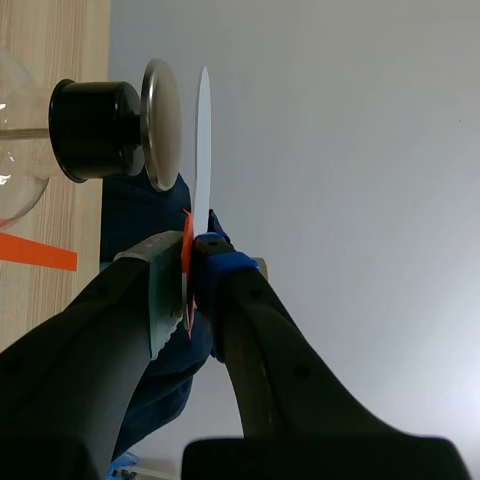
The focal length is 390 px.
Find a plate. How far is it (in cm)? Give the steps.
Pixel: (160, 124)
Endpoints: (160, 59), (160, 190)
Apparent size = 190 - 59 = 131 px
Physical size ≈ 4.6 cm
Distance from the camera = focal length · physical size / apparent size = 390 · 4.6 / 131 = 13.7 cm
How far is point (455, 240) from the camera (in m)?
1.083
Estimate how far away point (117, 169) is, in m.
0.145
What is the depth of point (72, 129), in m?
0.134
